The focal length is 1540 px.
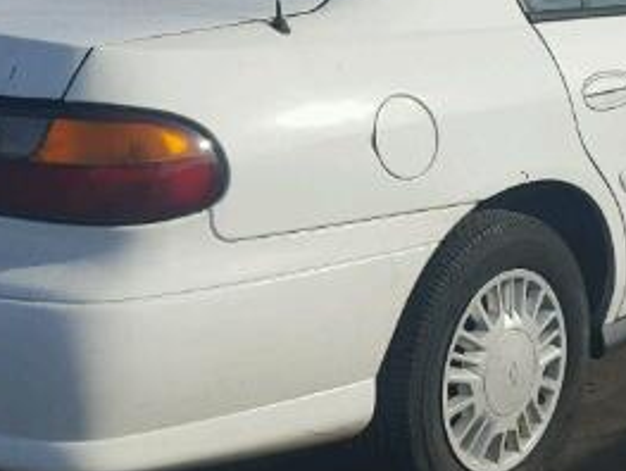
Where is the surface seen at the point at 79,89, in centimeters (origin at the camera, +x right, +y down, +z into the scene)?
(-41, -26, 273)

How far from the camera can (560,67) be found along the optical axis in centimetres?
341

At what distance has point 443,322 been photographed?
10.4 feet

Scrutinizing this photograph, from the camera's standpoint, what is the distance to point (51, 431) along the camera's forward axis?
275 centimetres

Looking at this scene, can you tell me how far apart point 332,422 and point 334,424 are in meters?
0.01

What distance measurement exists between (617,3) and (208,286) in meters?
1.45

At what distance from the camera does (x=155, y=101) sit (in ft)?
8.96

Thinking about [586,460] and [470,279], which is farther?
[586,460]

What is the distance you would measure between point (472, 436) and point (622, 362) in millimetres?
1302

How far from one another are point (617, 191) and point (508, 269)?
1.34ft

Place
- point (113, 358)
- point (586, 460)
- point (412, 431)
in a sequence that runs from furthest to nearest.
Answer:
point (586, 460) → point (412, 431) → point (113, 358)

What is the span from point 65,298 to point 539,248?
3.81 ft

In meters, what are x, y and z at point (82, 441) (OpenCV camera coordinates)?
(-0.41, 0.36, 2.75)

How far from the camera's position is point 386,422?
125 inches

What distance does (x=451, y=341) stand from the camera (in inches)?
127

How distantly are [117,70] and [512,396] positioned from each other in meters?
1.24

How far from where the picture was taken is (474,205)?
10.5ft

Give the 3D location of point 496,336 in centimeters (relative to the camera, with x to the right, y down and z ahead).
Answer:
(40, 22, 336)

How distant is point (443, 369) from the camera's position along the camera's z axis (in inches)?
127

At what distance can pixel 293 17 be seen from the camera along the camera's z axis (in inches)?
121

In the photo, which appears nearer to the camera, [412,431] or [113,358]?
[113,358]

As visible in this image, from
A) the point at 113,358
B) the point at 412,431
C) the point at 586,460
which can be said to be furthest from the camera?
the point at 586,460

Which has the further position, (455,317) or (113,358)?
(455,317)
